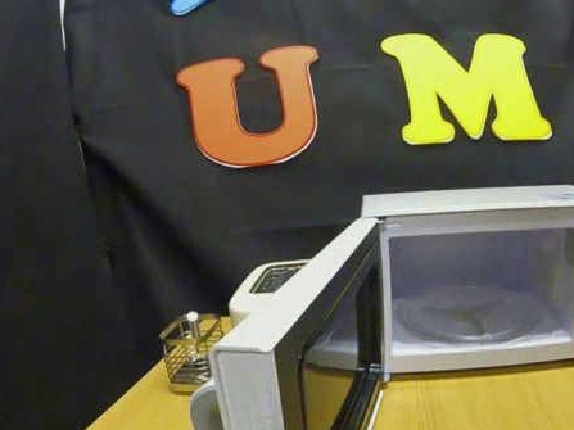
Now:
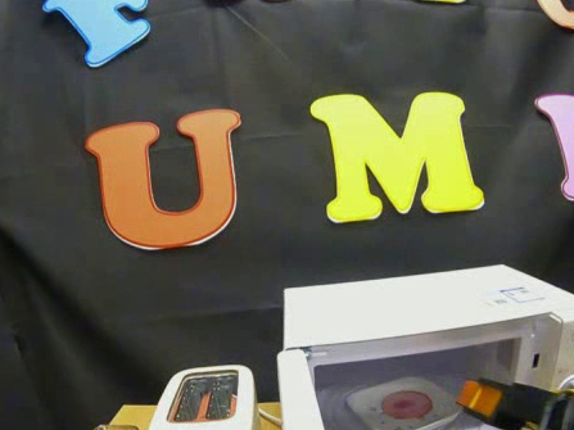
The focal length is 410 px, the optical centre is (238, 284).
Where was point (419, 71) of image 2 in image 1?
[479, 16]
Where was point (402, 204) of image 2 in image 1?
[474, 130]
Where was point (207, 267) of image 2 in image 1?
[290, 185]
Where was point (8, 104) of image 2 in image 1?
[101, 48]
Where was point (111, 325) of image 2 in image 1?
[199, 240]
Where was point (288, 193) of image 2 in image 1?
[365, 117]
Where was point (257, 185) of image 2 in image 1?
[336, 110]
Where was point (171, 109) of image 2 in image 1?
[254, 47]
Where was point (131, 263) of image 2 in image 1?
[219, 181]
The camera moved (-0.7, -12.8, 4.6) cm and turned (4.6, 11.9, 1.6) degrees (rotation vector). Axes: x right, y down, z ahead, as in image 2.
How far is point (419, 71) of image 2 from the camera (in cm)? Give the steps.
In image 1: (479, 16)
Lens distortion: too large to triangulate
Depth ≈ 70.7 cm
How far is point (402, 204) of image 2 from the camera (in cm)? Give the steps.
In image 1: (474, 130)
Lens distortion: too large to triangulate
Depth ≈ 76.4 cm
